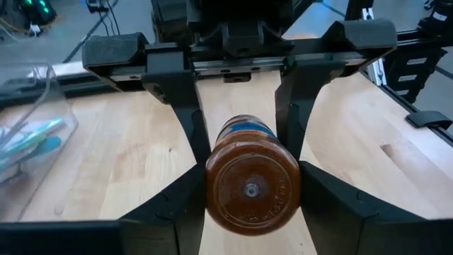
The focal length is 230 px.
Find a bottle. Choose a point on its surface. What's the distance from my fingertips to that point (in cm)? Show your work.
Where the fingertips would meet: pixel (249, 170), depth ~ 11.0 cm
Bottle: pixel (252, 166), depth ~ 8.9 cm
Forward = object depth - fingertip depth = 8.9 - 11.0 = -2.1 cm
Right of the fingertips ~ -0.1 cm
Down from the fingertips ~ -0.5 cm
Straight-line distance = sqrt(forward**2 + right**2 + down**2) = sqrt((-2.1)**2 + (-0.1)**2 + (-0.5)**2) = 2.2 cm
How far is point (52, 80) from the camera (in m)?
0.34
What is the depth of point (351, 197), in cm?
6.9
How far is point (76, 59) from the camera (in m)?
2.61
